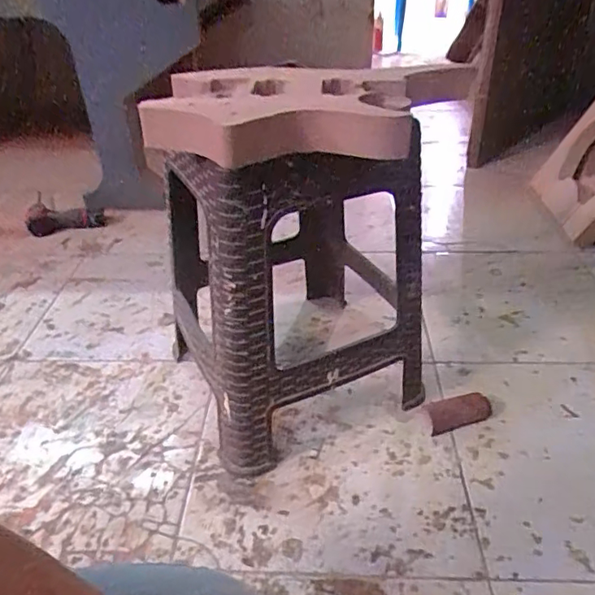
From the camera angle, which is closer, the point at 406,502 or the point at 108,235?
the point at 406,502

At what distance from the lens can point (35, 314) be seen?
1.133 meters

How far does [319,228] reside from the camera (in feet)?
3.379

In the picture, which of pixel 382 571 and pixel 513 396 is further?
pixel 513 396

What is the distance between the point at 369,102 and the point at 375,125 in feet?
0.201

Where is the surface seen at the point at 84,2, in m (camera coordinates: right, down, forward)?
(-0.507, -0.705, 1.286)

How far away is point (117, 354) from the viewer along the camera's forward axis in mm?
1026

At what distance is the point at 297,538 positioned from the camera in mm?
710

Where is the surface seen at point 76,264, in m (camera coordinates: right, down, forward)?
(-0.535, -0.080, 1.307)

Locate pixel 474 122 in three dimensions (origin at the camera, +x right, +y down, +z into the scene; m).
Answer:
(0.584, -0.578, 1.780)

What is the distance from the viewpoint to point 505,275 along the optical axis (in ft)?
3.938

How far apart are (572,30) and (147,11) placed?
0.936 metres

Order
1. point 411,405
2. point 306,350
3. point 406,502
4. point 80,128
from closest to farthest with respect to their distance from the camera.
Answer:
point 406,502
point 411,405
point 306,350
point 80,128

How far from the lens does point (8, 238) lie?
4.546 ft

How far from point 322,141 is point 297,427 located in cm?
48.7

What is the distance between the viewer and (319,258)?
42.96 inches

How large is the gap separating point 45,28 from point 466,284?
1231 millimetres

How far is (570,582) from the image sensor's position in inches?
25.87

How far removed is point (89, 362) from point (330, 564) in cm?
58.0

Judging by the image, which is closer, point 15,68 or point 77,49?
point 77,49

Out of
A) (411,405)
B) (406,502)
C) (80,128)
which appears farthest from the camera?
(80,128)

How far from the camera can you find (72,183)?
158.6 cm

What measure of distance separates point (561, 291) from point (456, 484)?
0.581 meters
